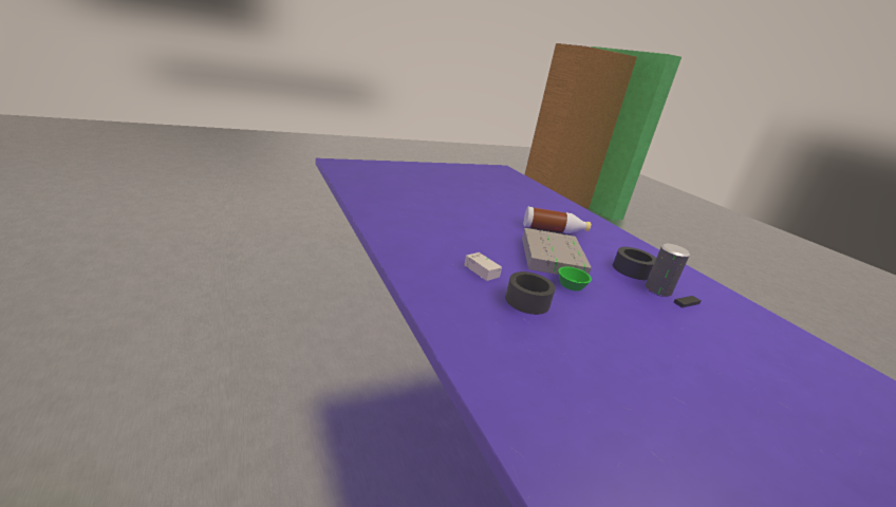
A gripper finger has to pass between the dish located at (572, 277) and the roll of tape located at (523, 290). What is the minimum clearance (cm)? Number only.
7.8

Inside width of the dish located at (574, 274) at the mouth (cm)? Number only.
7.2

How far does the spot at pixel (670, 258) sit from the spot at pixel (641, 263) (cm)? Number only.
9.7

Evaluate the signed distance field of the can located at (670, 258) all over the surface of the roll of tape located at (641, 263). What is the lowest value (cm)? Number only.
2.0

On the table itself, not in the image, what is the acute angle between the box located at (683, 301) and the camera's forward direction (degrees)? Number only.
59

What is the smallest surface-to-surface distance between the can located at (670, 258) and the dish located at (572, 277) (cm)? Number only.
16.8

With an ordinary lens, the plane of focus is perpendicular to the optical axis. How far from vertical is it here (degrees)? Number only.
26

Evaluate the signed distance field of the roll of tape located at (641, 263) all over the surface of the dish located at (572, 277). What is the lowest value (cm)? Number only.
15.8

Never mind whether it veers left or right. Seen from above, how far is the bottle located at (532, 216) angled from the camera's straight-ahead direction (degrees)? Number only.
88

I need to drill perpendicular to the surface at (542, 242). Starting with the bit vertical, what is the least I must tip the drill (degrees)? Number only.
0

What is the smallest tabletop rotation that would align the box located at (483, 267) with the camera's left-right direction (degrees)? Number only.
51

